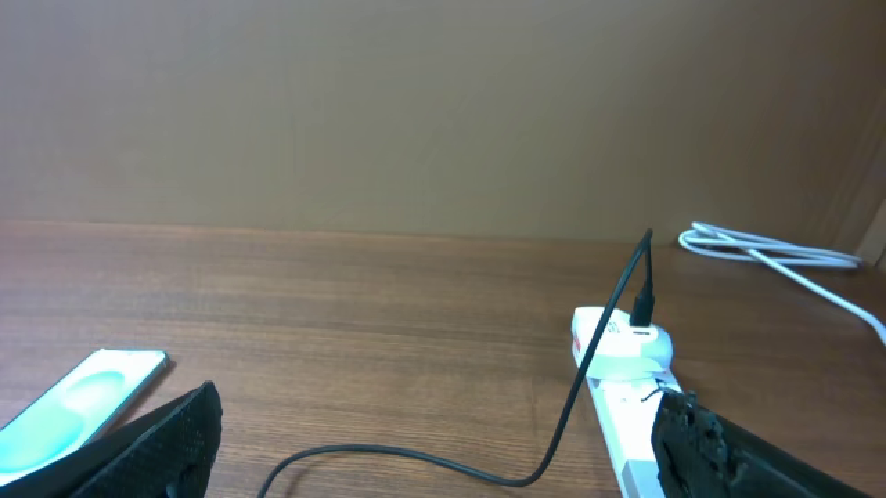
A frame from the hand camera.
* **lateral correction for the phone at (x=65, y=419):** left
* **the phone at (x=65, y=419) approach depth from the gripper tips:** 16 centimeters
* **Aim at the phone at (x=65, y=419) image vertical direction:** down
